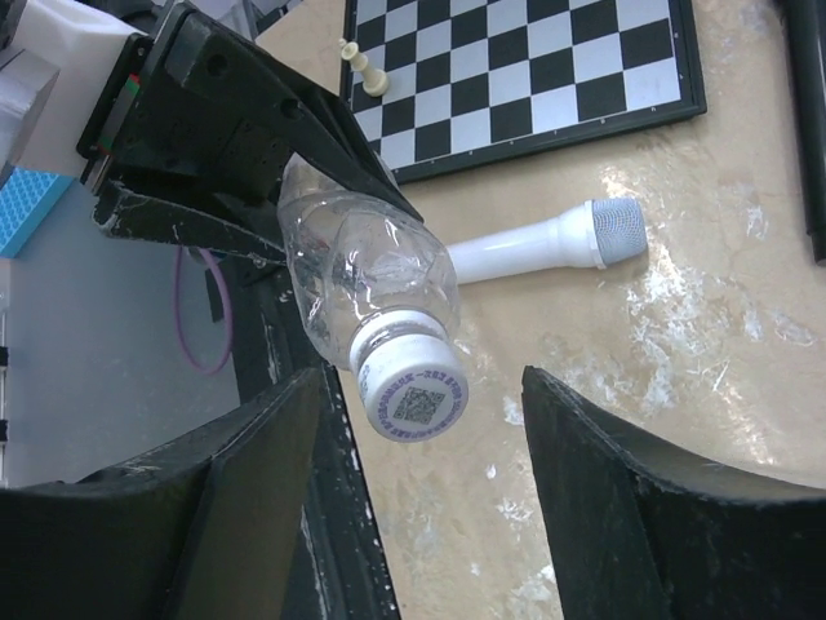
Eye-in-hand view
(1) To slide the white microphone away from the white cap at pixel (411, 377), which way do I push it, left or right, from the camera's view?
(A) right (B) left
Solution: A
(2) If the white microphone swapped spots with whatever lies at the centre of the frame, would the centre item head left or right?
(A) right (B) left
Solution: A
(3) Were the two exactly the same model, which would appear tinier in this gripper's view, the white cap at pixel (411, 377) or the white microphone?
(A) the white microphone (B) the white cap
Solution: A
